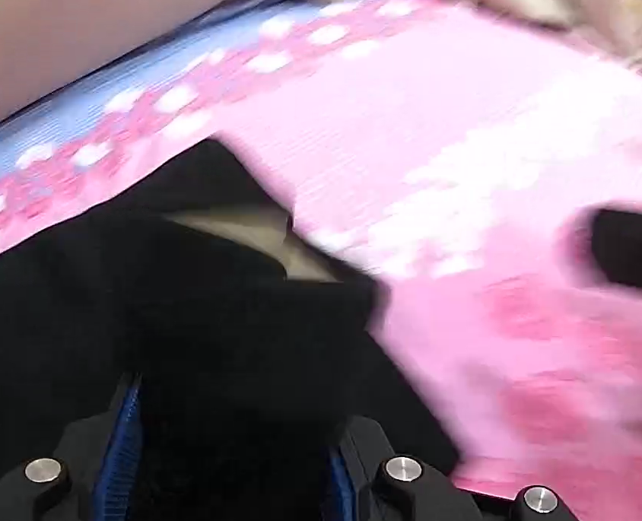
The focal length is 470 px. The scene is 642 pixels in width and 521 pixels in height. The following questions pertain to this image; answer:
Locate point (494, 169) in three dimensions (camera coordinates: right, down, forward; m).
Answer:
(0.108, -0.054, 0.273)

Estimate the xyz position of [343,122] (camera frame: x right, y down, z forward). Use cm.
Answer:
(1.9, -10.0, 33.4)

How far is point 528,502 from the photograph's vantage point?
0.231ft

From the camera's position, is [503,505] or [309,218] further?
[309,218]

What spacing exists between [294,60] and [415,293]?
12.11 inches

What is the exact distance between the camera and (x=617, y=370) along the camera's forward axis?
168 mm

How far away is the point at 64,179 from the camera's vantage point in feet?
1.081

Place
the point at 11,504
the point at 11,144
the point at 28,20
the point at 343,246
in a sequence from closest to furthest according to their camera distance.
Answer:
the point at 11,504, the point at 343,246, the point at 28,20, the point at 11,144

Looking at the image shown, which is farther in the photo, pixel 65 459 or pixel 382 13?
pixel 382 13

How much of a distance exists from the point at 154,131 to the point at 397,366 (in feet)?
0.928

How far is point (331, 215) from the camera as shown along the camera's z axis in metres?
0.257

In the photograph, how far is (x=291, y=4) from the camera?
0.536 meters

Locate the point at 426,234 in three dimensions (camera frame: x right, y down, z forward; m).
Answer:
(0.055, -0.013, 0.238)

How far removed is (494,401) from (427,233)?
9.8 centimetres

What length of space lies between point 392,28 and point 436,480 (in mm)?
490

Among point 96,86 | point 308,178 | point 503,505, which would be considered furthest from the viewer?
point 96,86

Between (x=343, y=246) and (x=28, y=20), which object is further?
(x=28, y=20)

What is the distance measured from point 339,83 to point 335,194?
160 mm

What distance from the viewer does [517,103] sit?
333 mm

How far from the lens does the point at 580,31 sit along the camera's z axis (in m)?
0.441

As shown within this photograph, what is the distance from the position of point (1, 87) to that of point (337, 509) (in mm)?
461

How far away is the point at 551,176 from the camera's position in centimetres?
26.2

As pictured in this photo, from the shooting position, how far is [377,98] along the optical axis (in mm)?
355
